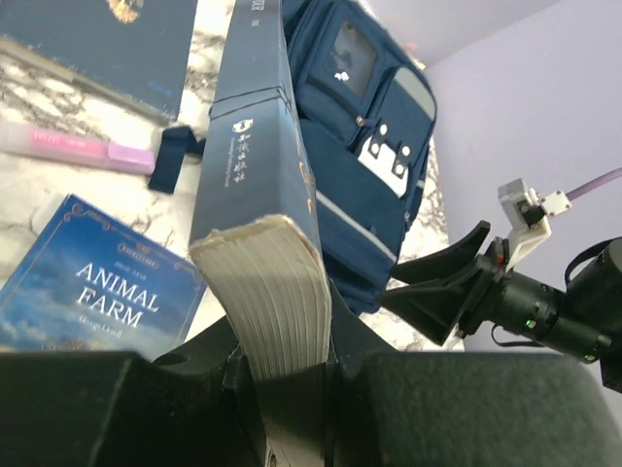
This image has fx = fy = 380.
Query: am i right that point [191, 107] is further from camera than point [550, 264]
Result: nope
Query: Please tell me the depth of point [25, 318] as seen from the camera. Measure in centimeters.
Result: 27.3 cm
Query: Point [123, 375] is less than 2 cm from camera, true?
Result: nope
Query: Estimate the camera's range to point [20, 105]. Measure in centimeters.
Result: 30.0 cm
